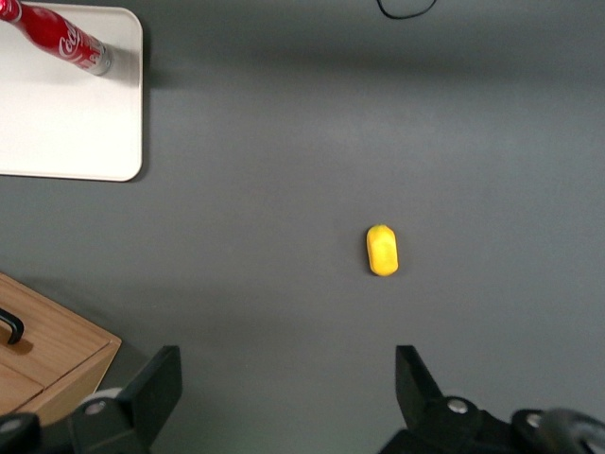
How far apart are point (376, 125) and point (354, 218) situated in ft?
0.51

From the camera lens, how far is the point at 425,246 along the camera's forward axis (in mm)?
606

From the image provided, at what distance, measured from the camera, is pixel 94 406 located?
0.10m

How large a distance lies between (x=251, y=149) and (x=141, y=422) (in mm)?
516

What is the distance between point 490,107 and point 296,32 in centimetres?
32.9

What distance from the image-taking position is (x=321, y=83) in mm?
575

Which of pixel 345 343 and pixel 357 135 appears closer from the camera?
pixel 357 135

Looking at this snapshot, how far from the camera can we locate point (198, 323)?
0.63 m

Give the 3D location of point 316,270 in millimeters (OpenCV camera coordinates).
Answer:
(15, 73, 613)

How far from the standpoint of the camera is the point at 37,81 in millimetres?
580

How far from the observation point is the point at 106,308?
2.049 ft

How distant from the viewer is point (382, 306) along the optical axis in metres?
0.62

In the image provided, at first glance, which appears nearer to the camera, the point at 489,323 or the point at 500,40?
the point at 500,40

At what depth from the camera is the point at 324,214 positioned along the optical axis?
1.972 ft

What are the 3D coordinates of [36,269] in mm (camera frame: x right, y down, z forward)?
(-463, 72, 617)

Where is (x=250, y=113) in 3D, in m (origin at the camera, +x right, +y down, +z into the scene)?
(-0.091, -0.181, 0.582)

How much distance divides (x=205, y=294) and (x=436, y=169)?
17.18 inches

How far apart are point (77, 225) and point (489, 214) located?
0.69 m

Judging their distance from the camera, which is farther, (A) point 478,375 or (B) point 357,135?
(A) point 478,375

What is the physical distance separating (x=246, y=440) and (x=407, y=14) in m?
0.77

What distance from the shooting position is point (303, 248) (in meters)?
0.61
